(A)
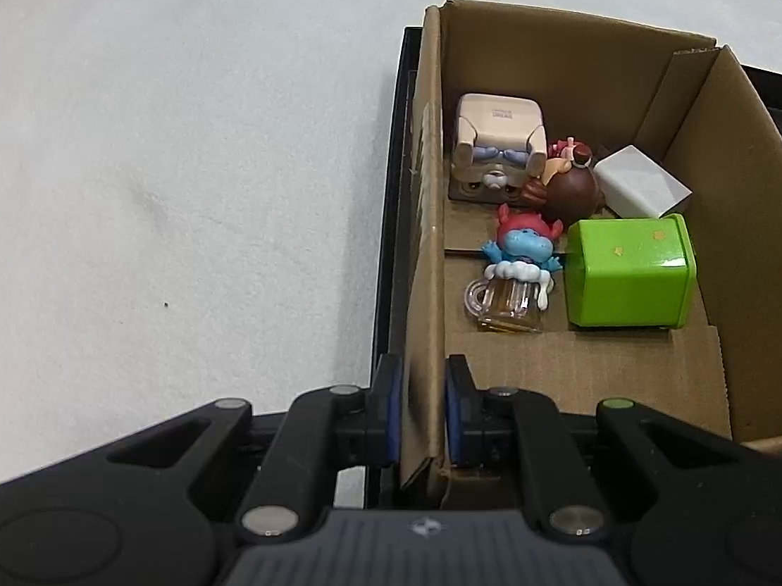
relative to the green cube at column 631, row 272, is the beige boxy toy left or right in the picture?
Left

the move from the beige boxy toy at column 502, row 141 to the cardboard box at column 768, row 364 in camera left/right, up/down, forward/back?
Right: 10.9 cm / down: 9.8 cm / back: 5.9 cm

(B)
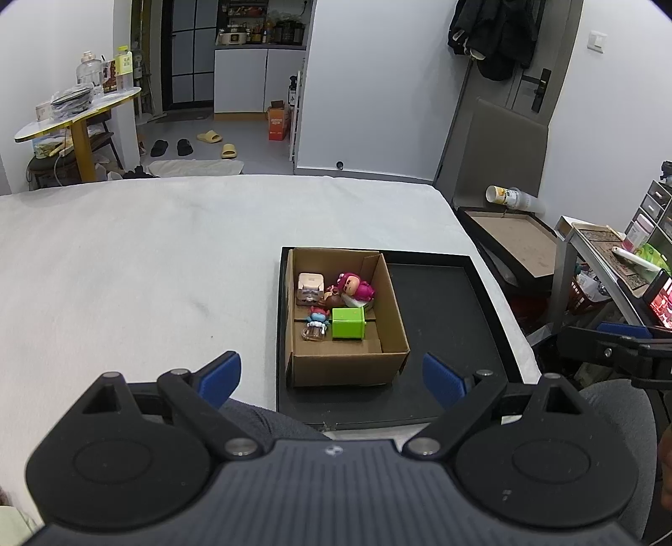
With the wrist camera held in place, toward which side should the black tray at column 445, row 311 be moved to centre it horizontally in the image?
Left

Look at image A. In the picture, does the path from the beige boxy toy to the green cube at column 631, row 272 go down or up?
Down

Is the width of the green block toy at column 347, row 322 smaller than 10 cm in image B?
Yes

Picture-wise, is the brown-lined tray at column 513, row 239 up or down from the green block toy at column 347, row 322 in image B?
Up

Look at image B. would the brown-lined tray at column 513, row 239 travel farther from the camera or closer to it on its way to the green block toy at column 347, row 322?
Closer

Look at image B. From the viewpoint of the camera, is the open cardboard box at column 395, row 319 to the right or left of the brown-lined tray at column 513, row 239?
Left

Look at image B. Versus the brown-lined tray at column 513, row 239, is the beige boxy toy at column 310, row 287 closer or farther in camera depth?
Closer

